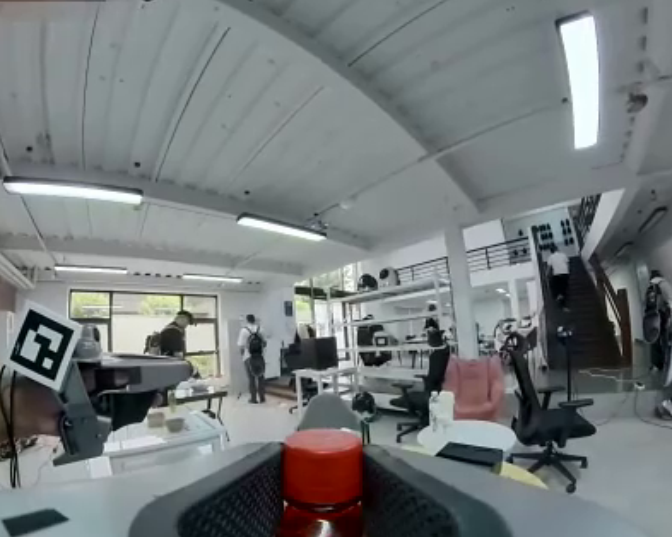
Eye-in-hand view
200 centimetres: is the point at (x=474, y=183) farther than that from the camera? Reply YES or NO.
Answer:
YES.
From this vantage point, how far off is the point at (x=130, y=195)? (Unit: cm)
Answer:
~189.8 centimetres.
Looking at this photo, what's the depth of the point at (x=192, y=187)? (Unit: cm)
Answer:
~263.3 centimetres.
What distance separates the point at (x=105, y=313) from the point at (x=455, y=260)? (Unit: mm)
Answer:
~7002 millimetres.
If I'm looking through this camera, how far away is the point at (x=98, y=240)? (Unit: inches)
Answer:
~129.2 inches.
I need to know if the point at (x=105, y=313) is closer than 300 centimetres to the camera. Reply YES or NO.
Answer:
NO.
